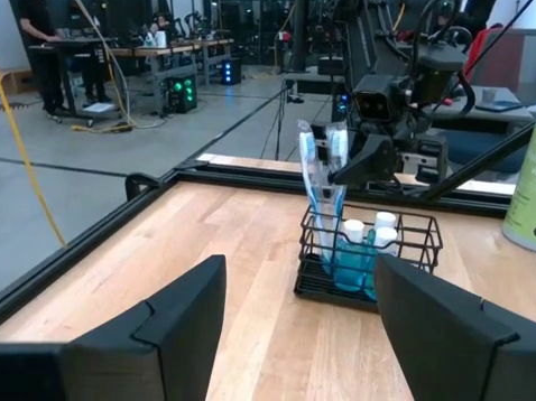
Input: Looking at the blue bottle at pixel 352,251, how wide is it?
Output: Around 3.7 cm across.
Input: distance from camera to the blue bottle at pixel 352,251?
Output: The blue bottle at pixel 352,251 sits about 40.3 cm away.
